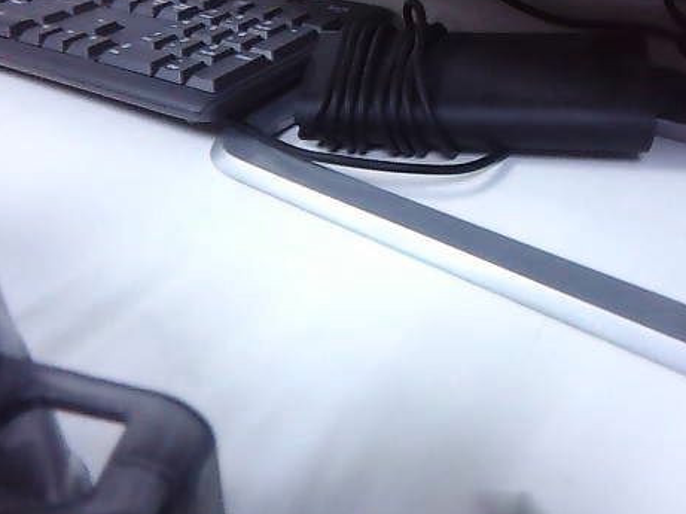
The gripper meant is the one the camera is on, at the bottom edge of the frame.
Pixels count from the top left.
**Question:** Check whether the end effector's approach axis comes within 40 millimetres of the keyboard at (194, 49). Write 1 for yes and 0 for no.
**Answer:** 0

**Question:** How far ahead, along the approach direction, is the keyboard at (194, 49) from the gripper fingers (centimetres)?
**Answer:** Along the tool axis, the keyboard at (194, 49) sits beyond the tool tip by 25.8 centimetres.

